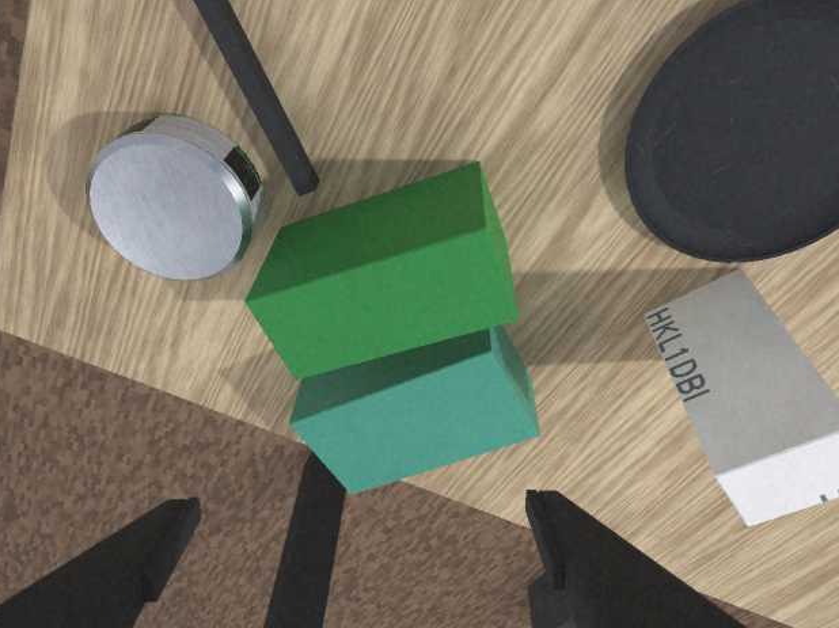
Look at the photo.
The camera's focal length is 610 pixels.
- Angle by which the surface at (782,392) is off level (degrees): 90
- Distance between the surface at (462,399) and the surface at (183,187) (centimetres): 18.8
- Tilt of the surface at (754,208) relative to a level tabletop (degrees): 0
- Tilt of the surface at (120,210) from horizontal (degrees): 0
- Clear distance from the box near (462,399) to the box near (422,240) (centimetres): 3.2
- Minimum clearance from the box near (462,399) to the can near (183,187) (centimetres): 9.6
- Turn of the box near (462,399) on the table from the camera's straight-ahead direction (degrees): 59
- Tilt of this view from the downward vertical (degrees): 36
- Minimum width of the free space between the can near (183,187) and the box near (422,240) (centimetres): 1.1
